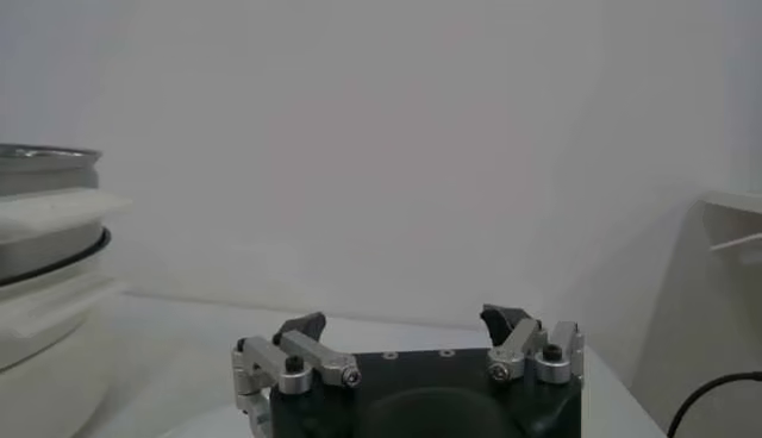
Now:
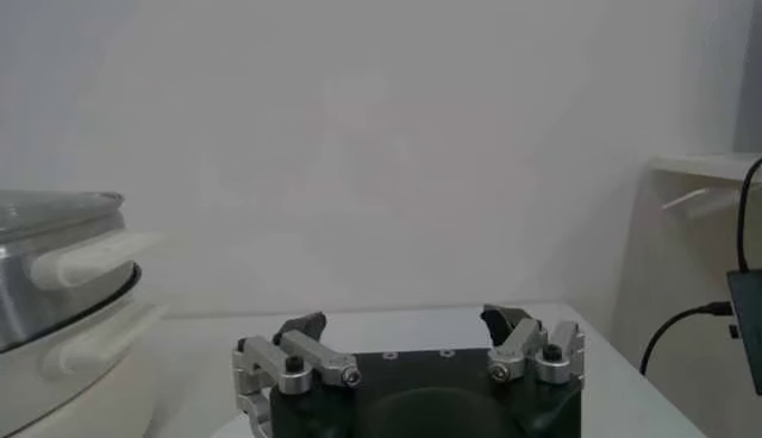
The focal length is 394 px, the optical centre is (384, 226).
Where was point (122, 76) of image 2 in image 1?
[137, 35]
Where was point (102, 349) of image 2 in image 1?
[29, 321]
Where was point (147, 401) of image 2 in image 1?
[93, 387]
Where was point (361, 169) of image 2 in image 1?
[375, 165]
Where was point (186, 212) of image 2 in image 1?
[184, 187]
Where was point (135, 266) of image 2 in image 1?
[105, 231]
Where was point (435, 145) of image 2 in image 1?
[459, 148]
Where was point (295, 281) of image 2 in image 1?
[290, 277]
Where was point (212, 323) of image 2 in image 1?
[195, 309]
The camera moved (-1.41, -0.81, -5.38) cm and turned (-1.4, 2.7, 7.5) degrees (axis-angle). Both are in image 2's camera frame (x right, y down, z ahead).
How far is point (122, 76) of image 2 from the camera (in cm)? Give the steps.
Match in image 1: (137, 35)
Lens distortion: small
Corrected for the turn = (137, 35) rotated by (1.4, -2.7, -7.5) degrees = (82, 53)
Parallax in x = 82 − 122 = -40 px
Pixels from centre = 82 − 384 = -302 px
Depth = (focal length × move right − pixels from centre × move ahead) ÷ parallax = (394 × (-1.41) − (-302) × (-5.38)) ÷ (-40) = (-555.54 − 1624.76) ÷ (-40) = -2180.3 ÷ (-40) = 54.5 cm
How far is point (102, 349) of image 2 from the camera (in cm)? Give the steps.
Match in image 1: (29, 321)
Lens distortion: small
Corrected for the turn = (29, 321) rotated by (1.4, -2.7, -7.5) degrees = (12, 363)
Parallax in x = 12 − 102 = -90 px
Pixels from centre = 12 − 384 = -372 px
Depth = (focal length × move right − pixels from centre × move ahead) ÷ parallax = (394 × (-1.41) − (-372) × (-5.38)) ÷ (-90) = (-555.54 − 2001.36) ÷ (-90) = -2556.9 ÷ (-90) = 28.4 cm
